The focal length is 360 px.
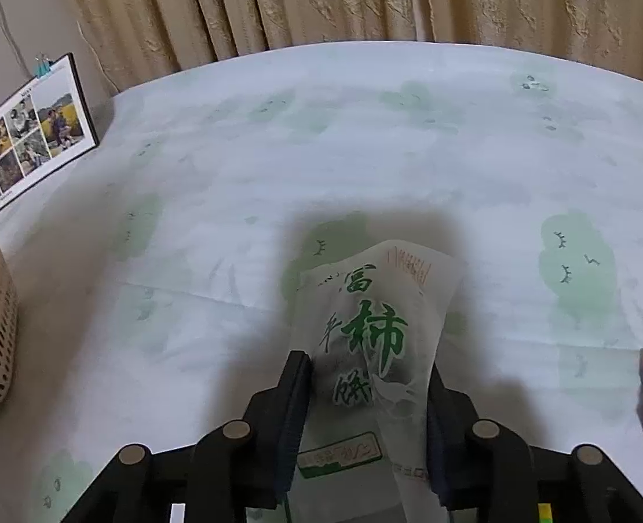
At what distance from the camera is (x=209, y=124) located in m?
0.317

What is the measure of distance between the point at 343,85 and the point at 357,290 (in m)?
0.257

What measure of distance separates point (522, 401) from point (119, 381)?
0.588 feet

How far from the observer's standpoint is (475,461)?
0.066 metres

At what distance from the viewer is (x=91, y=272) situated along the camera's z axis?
0.213 metres

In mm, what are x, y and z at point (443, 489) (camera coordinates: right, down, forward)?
(26, 51, 64)

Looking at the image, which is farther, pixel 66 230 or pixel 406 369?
pixel 66 230

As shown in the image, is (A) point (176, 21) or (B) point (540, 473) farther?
(A) point (176, 21)

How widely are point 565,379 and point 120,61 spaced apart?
4.260 feet

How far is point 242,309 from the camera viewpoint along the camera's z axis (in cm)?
16.3

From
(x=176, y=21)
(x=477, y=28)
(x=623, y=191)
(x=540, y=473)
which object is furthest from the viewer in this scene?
(x=176, y=21)

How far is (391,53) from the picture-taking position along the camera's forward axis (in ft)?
0.974

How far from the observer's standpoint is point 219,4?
0.674 metres

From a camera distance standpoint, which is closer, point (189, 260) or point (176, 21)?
point (189, 260)

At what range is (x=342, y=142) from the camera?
0.786 feet

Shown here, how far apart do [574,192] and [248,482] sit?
21.0 cm

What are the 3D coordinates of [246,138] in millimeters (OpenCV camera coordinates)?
(-63, -101, 277)

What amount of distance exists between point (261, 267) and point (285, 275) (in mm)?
15

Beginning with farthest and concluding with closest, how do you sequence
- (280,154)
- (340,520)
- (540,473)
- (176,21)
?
(176,21)
(280,154)
(340,520)
(540,473)

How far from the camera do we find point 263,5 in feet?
2.075

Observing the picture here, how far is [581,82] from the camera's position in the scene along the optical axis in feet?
0.786

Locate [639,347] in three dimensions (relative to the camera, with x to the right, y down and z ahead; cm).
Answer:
(13.3, 3.6, 10.2)

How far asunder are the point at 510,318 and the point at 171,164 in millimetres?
279
